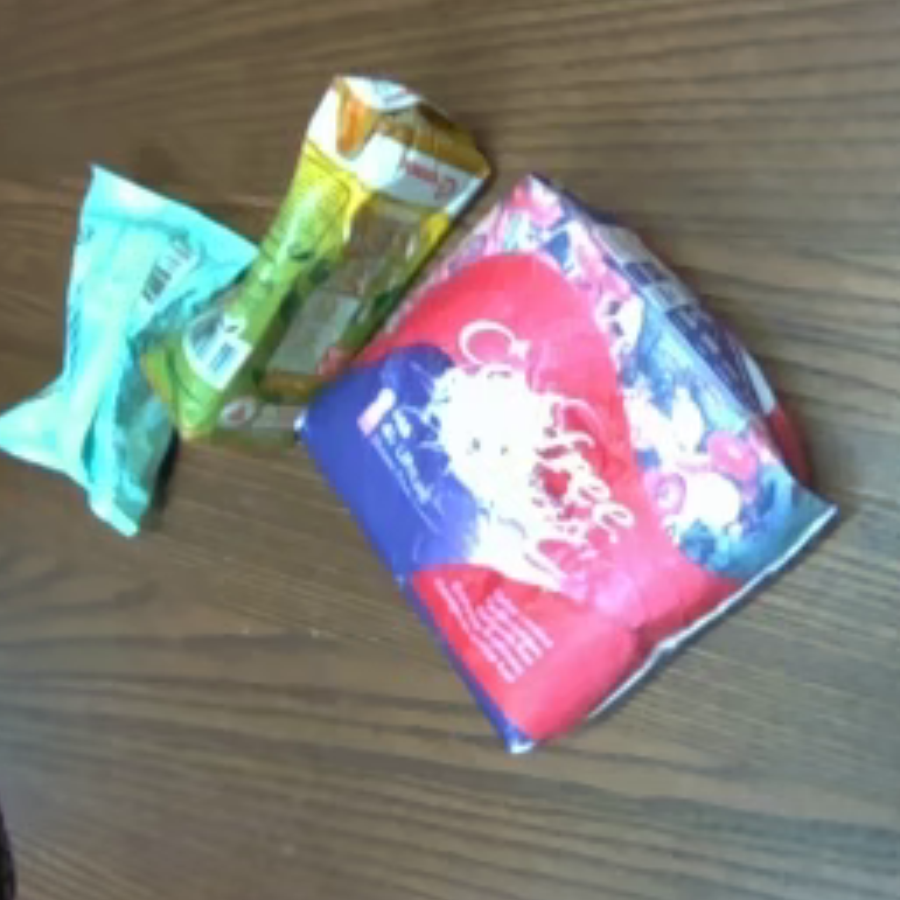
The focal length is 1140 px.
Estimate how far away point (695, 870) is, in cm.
36.3
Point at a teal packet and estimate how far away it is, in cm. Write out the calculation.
Position in the image: (159, 257)
Edge pixels: (64, 474), (177, 203)
Size in pixels = sqrt((177 - 64)^2 + (474 - 203)^2) = 294 px
Real size ≈ 11.6 cm
Distance = focal length * real size / size in pixels = 1140 * 11.6 / 294 = 45.0 cm
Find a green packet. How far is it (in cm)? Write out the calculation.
Position in the image: (393, 169)
Edge pixels: (194, 436), (428, 104)
Size in pixels = sqrt((428 - 194)^2 + (436 - 104)^2) = 406 px
Real size ≈ 13.8 cm
Distance = focal length * real size / size in pixels = 1140 * 13.8 / 406 = 38.7 cm
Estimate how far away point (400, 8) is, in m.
0.429
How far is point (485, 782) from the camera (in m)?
0.396
